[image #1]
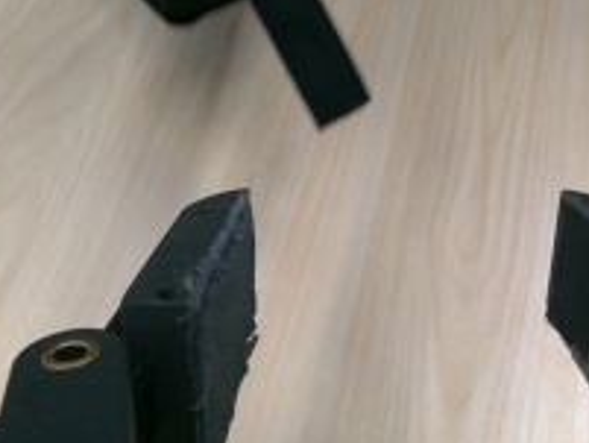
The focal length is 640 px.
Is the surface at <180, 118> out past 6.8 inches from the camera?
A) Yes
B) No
A
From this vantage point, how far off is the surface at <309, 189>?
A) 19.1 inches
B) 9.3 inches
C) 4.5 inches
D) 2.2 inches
B
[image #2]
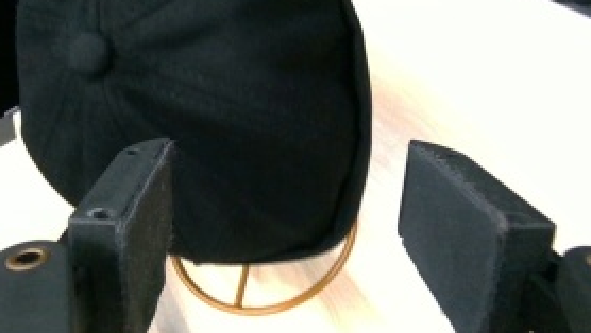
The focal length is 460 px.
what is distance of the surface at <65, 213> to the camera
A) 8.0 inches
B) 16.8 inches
B
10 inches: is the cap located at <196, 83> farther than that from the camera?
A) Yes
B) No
B
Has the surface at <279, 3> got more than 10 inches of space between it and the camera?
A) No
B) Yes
A
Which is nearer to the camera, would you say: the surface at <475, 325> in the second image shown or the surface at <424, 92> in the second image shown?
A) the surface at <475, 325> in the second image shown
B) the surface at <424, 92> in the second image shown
A
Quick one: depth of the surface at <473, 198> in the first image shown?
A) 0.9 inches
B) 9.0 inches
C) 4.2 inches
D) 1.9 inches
B
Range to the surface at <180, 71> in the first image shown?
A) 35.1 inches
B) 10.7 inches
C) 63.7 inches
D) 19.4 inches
B
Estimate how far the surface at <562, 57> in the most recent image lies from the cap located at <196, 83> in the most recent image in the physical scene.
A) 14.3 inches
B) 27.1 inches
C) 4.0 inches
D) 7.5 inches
A
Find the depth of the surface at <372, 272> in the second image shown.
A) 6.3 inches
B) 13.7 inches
B
